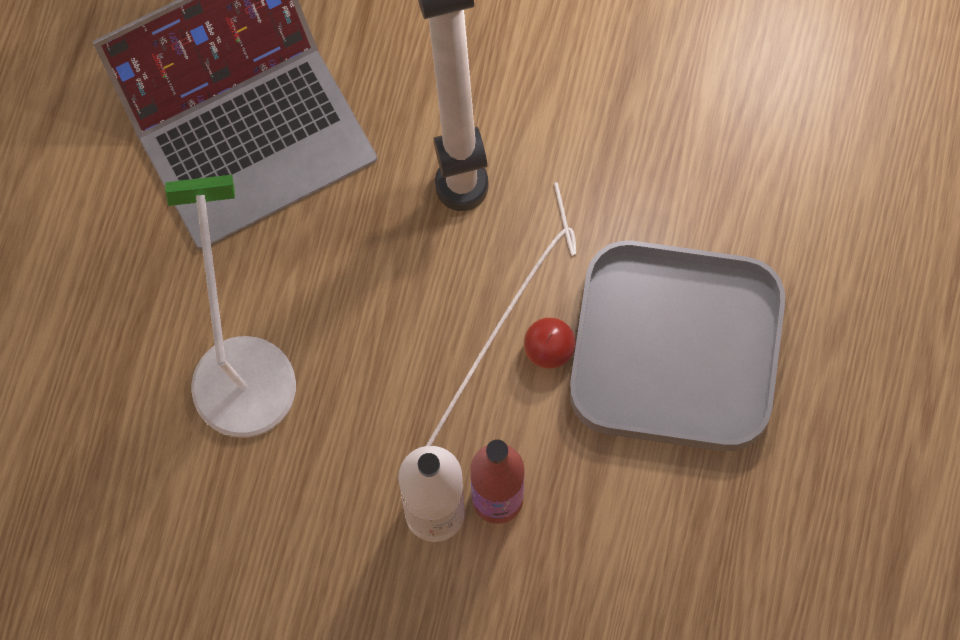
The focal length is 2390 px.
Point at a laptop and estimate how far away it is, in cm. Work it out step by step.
Pixel: (235, 105)
Opposite edges: (144, 147), (321, 58)
Apparent size = √((321 - 144)² + (147 - 58)²) = 198 px
Real size ≈ 30.7 cm
Distance = focal length × real size / apparent size = 2390 × 30.7 / 198 = 370.6 cm
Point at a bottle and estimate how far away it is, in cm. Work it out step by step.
Pixel: (497, 482)
Opposite edges: (471, 481), (523, 481)
Apparent size = 523 - 471 = 52 px
Real size ≈ 7.2 cm
Distance = focal length × real size / apparent size = 2390 × 7.2 / 52 = 330.9 cm
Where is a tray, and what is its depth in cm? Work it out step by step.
Pixel: (677, 345)
Opposite edges: (578, 331), (777, 360)
Apparent size = √((777 - 578)² + (360 - 331)²) = 201 px
Real size ≈ 30.1 cm
Distance = focal length × real size / apparent size = 2390 × 30.1 / 201 = 357.9 cm
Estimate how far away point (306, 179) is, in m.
3.66
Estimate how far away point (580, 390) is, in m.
3.57
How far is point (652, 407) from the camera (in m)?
3.56
